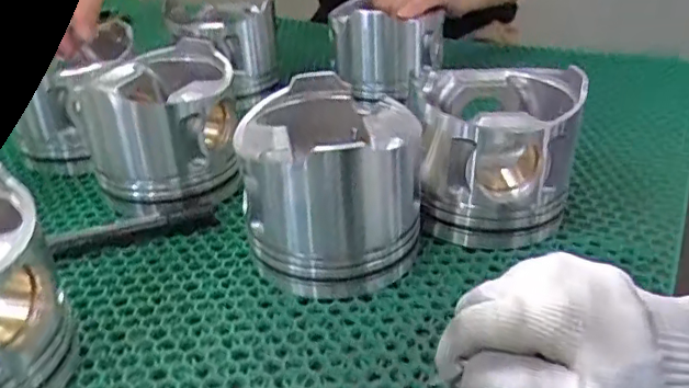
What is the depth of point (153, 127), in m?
0.436
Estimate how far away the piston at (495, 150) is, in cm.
43.3
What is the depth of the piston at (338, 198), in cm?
39.4
